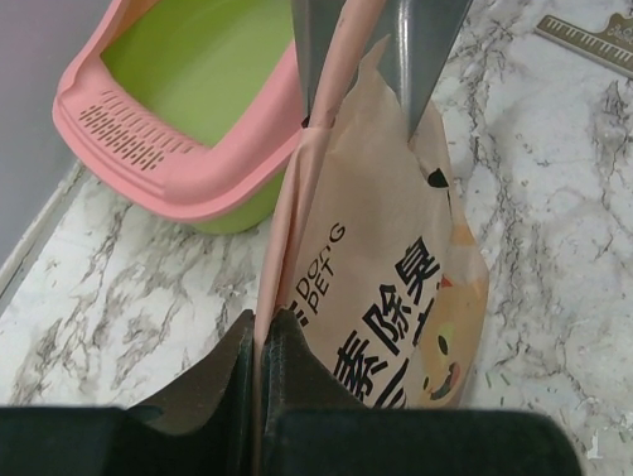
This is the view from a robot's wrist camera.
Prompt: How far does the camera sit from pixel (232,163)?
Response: roughly 38.0 centimetres

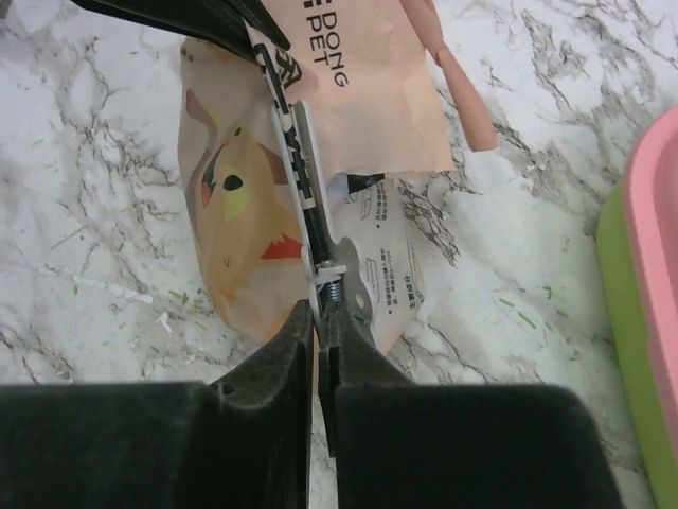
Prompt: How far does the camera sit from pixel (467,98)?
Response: roughly 21.1 centimetres

